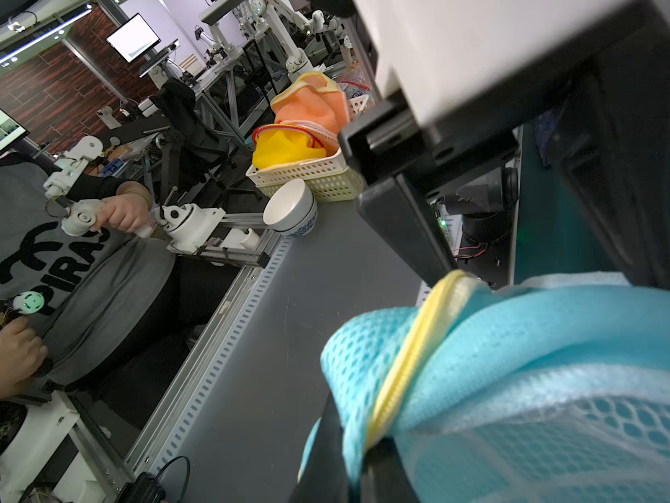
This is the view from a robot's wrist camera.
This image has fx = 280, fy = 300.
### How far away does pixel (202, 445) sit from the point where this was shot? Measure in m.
Roughly 0.475 m from the viewpoint.

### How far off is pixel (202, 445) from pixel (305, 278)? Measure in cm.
30.7 cm

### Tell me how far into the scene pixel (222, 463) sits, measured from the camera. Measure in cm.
About 44.0 cm from the camera.

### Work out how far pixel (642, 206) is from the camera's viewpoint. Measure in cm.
7.0 cm.

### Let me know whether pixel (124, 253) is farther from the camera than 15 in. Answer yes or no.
Yes.

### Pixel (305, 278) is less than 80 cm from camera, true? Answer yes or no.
Yes.

